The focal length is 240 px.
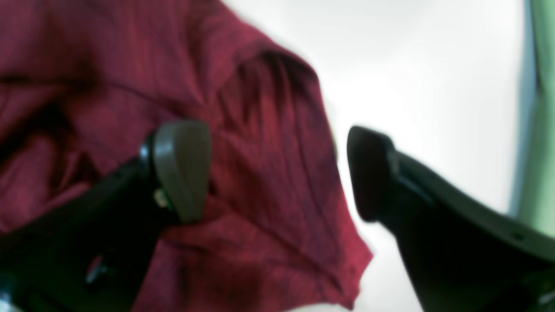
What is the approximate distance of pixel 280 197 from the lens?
100mm

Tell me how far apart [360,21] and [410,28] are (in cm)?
2.8

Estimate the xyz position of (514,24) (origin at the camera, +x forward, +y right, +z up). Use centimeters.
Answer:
(13.2, 13.4, 7.5)

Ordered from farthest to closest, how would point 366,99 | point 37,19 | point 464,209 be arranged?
1. point 366,99
2. point 37,19
3. point 464,209

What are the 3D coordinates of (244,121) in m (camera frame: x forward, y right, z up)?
(0.097, -0.014, 0.014)

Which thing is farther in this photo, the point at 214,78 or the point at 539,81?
the point at 539,81

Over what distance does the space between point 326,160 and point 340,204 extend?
0.067ft

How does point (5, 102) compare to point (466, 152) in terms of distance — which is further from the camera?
point (466, 152)

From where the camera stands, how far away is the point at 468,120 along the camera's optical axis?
0.131 meters

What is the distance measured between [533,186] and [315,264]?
0.135m

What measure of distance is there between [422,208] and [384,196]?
0.49 inches

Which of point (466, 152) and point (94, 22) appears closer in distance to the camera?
point (94, 22)

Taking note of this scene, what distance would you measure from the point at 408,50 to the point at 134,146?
13.9 cm

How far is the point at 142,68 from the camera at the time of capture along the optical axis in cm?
9.0

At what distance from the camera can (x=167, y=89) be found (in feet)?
0.299

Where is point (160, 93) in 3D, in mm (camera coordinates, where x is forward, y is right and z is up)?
(91, -45, 24)

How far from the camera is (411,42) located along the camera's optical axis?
0.124m

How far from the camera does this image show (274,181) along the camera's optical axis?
0.326 feet

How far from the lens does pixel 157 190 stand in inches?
2.80

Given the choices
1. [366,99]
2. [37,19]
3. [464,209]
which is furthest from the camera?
[366,99]

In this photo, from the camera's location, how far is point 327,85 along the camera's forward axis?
119mm

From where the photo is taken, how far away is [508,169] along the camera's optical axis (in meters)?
0.137

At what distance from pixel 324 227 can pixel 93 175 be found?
0.097m
